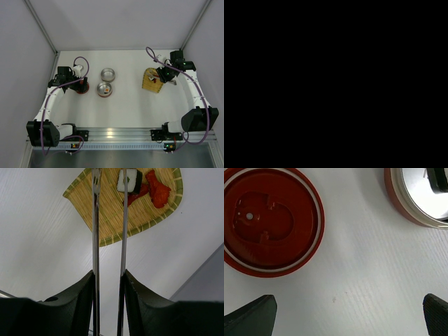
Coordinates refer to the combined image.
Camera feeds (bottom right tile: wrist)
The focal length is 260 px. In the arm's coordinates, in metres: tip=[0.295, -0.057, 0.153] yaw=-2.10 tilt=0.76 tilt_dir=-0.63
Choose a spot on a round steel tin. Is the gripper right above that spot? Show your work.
Round steel tin: pixel (408, 208)
Spot straight below the gripper: (337, 271)
Gap right in the picture ≈ 0.068 m
Gap up in the picture ≈ 0.064 m
Picture right, in the arm's axes = (cos(yaw), sin(yaw)) = (cos(-2.10), sin(-2.10)) = (-0.505, -0.863)
Picture up, in the arm's axes = (-sin(yaw), cos(yaw)) = (0.863, -0.505)
Move = gap right · picture right + gap up · picture up = 0.068 · (-0.505, -0.863) + 0.064 · (0.863, -0.505) = (0.021, -0.091) m
New position = tip + move = (0.295, -0.057) + (0.021, -0.091) = (0.316, -0.148) m
Distance to move = √(0.021² + (-0.091)²) = 0.093 m
Lined up (within 0.02 m)? 0.093 ≥ 0.02, so no
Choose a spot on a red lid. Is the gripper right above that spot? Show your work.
Red lid: pixel (263, 217)
Spot straight below the gripper: (337, 271)
Gap right in the picture ≈ -0.076 m
Gap up in the picture ≈ 0.059 m
Picture right, in the arm's axes = (cos(yaw), sin(yaw)) = (cos(-2.10), sin(-2.10)) = (-0.505, -0.863)
Picture up, in the arm's axes = (-sin(yaw), cos(yaw)) = (0.863, -0.505)
Move = gap right · picture right + gap up · picture up = -0.076 · (-0.505, -0.863) + 0.059 · (0.863, -0.505) = (0.089, 0.036) m
New position = tip + move = (0.295, -0.057) + (0.089, 0.036) = (0.384, -0.021) m
Distance to move = √(0.089² + 0.036²) = 0.096 m
Lined up (within 0.02 m)? 0.096 ≥ 0.02, so no
